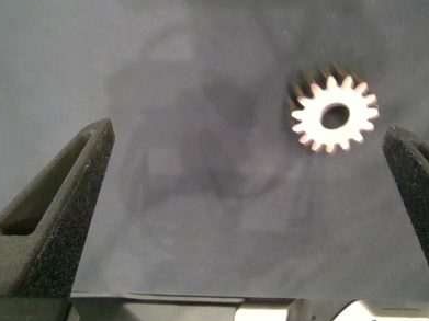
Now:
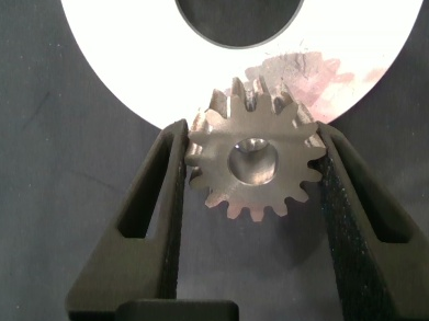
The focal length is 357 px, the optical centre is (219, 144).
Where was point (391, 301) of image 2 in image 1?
on the gripper
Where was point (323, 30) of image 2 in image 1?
out of view
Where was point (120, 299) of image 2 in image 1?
on the gripper
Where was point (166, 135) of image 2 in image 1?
on the gripper
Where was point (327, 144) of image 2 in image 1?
on the gripper
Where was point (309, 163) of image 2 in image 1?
on the gripper
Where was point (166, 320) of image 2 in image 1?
on the gripper
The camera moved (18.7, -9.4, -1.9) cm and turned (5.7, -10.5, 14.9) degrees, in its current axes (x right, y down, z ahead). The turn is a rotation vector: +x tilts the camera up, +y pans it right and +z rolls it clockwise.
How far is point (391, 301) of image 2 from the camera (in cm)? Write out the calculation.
Match in image 1: it moves with the camera, so can't triangulate
Estimated depth ≈ 6.5 cm
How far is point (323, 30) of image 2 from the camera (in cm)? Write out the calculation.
Match in image 1: out of view, so can't triangulate
Estimated depth ≈ 14.8 cm
